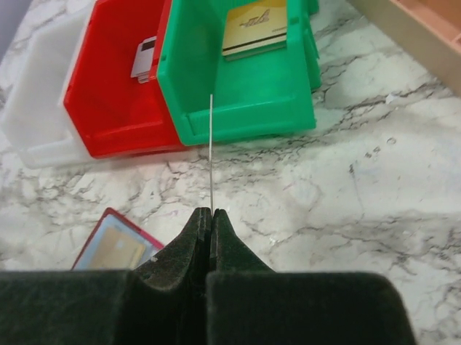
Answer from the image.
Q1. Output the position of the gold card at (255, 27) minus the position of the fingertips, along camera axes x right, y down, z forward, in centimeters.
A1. (3.7, -17.1, 17.1)

